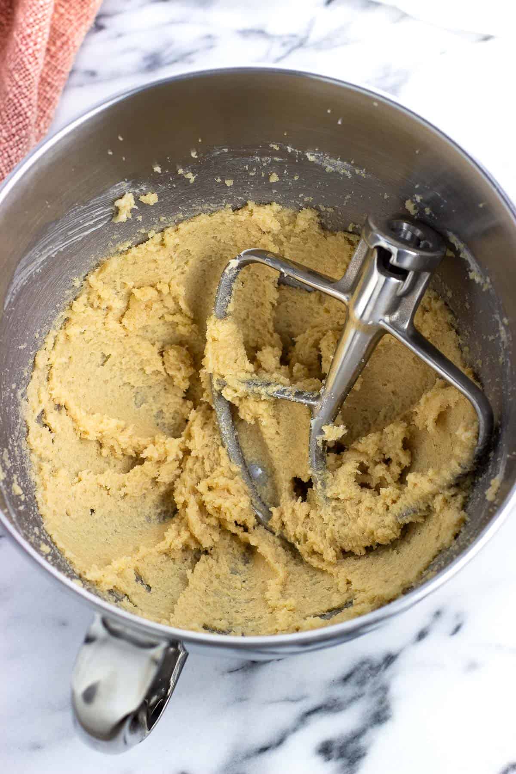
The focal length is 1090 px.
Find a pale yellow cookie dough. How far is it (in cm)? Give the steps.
Location: (179, 466)
Endpoints: (49, 336), (448, 543)
Apparent size = sqrt((448 - 49)**2 + (543 - 336)**2) = 449 px
True size ~ 21.6 cm
Distance = focal length * true size / apparent size = 1090 * 21.6 / 449 = 52.4 cm
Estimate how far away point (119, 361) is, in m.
0.539
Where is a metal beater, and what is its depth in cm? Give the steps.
Location: (369, 318)
Endpoints: (241, 474), (434, 232)
Apparent size = sqrt((434 - 241)**2 + (474 - 232)**2) = 310 px
True size ~ 13.4 cm
Distance = focal length * true size / apparent size = 1090 * 13.4 / 310 = 47.1 cm
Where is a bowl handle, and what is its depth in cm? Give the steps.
Location: (121, 685)
Endpoints: (99, 750), (140, 634)
Apparent size = sqrt((140 - 99)**2 + (750 - 634)**2) = 123 px
True size ~ 4.6 cm
Distance = focal length * true size / apparent size = 1090 * 4.6 / 123 = 40.8 cm
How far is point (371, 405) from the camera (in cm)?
54.5
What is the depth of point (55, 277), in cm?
50.0
